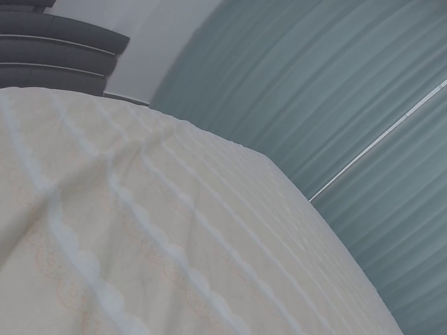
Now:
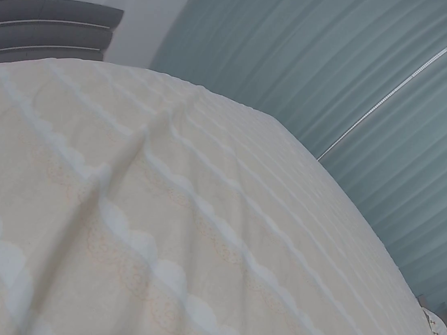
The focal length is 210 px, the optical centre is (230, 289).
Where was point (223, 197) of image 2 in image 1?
[151, 275]
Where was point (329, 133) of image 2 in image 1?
[323, 172]
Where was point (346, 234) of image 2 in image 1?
[334, 290]
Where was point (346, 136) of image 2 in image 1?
[340, 176]
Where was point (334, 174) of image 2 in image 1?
[327, 214]
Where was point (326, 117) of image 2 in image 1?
[321, 157]
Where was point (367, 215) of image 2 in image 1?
[360, 256]
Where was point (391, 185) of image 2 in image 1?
[385, 226]
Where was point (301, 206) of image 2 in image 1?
[277, 265]
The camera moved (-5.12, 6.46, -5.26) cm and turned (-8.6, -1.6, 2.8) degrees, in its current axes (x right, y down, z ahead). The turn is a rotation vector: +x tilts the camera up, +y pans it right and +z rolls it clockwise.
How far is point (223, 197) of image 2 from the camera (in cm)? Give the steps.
Same point in image 1: (151, 275)
Lens distortion: too large to triangulate
Estimated depth ≈ 21.1 cm
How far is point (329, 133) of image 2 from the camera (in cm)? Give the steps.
Same point in image 1: (323, 172)
Lens distortion: too large to triangulate
Estimated depth ≈ 106.3 cm
